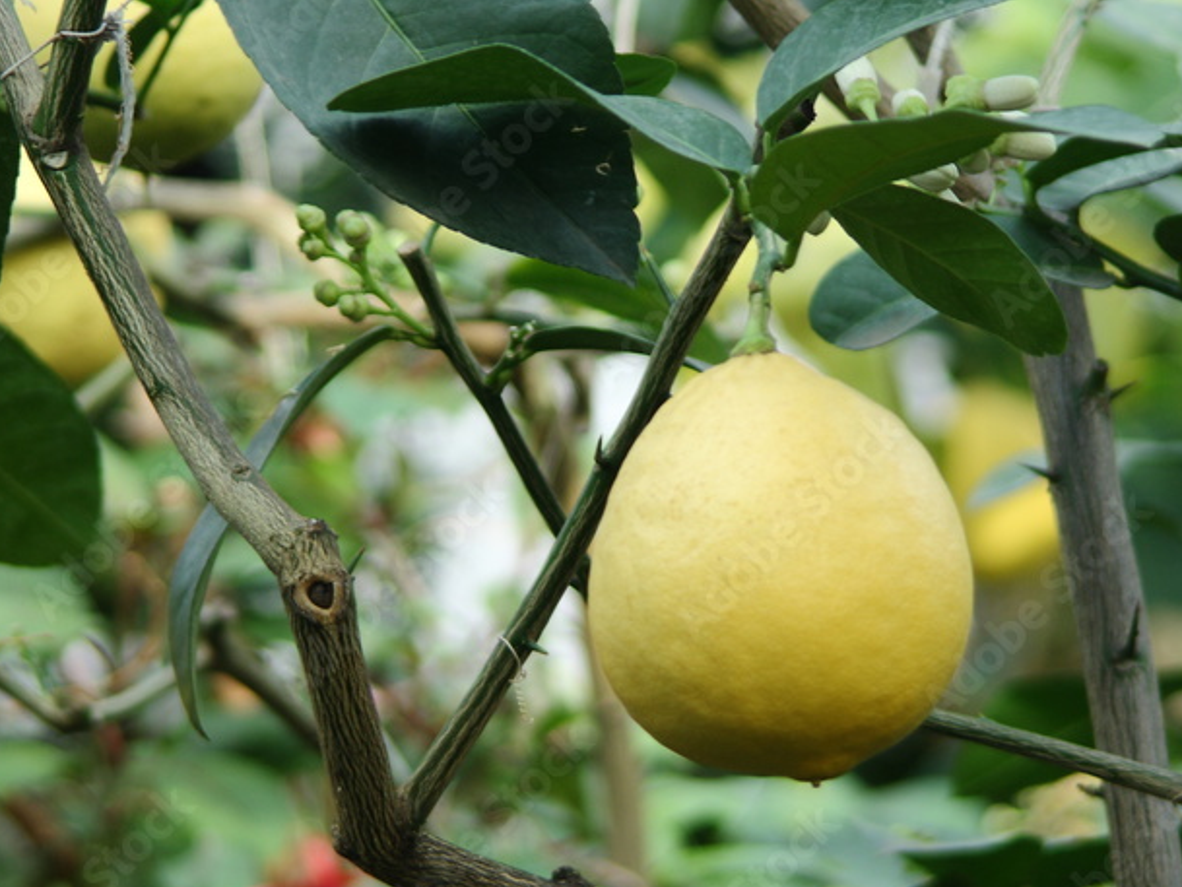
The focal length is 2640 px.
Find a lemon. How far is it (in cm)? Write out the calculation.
Pixel: (777, 573)
Opposite edges: (757, 356), (796, 775)
Size in the image = √((796 − 757)² + (775 − 356)²) = 421 px
Real size ≈ 7.7 cm
Depth = focal length × real size / size in the image = 2640 × 7.7 / 421 = 48.3 cm
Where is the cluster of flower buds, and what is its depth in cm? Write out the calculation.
Pixel: (963, 98)
Opposite edges: (837, 80), (1054, 152)
Size in the image = √((1054 − 837)² + (152 − 80)²) = 229 px
Real size ≈ 4.5 cm
Depth = focal length × real size / size in the image = 2640 × 4.5 / 229 = 51.9 cm
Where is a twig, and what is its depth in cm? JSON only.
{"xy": [1130, 721], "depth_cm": 59.5}
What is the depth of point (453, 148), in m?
0.49
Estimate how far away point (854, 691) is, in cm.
47.9
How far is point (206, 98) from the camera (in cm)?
74.3
